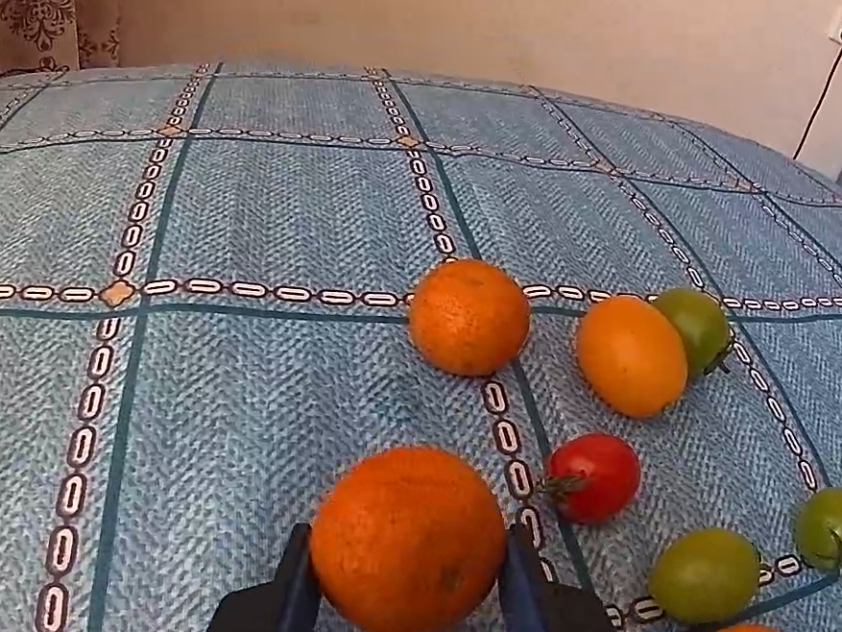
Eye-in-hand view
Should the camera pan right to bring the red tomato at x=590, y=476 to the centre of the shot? yes
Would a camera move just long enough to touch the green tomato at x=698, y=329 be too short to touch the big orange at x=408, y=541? no
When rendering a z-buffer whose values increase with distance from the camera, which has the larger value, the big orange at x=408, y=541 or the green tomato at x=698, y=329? the green tomato
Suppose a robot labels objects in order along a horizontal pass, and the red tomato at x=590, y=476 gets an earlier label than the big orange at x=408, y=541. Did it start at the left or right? right
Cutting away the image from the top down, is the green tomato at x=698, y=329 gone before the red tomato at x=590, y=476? yes
